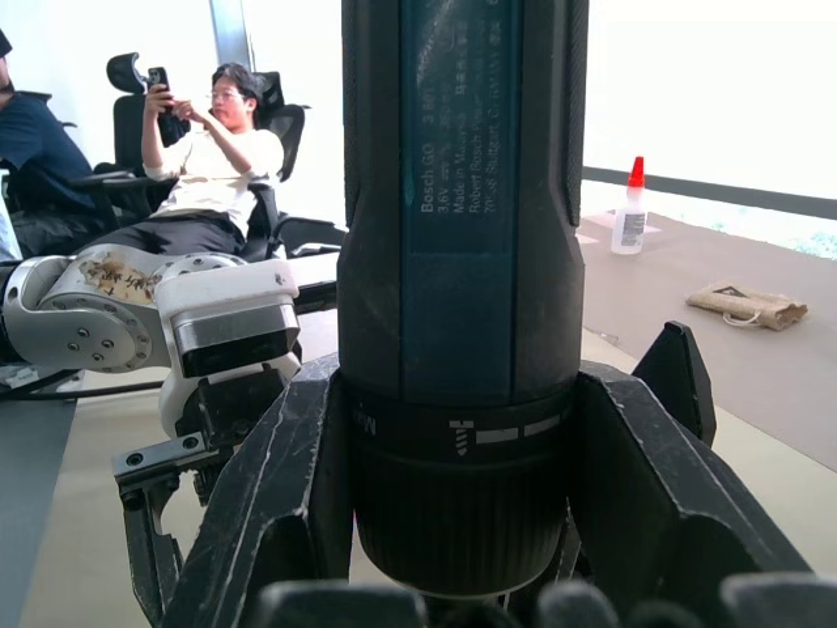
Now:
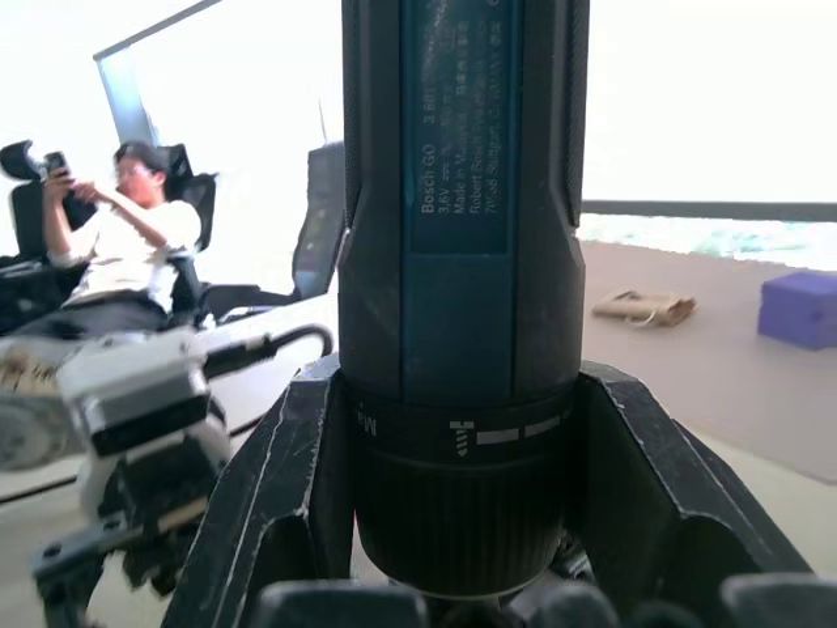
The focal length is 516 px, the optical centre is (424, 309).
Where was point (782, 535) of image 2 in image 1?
on the gripper
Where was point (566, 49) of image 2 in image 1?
on the gripper
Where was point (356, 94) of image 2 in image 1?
on the gripper
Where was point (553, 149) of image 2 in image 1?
on the gripper
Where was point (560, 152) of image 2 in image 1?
on the gripper
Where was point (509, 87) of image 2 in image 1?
on the gripper
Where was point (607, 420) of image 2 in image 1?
on the gripper
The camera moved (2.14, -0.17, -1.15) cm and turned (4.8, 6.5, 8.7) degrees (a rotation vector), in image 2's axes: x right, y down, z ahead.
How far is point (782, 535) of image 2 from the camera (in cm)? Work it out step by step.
Same point in image 1: it moves with the camera, so can't triangulate
Depth by eye ≈ 5.7 cm
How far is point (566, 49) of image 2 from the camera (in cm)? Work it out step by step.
Same point in image 1: it moves with the camera, so can't triangulate
Depth by eye ≈ 6.6 cm
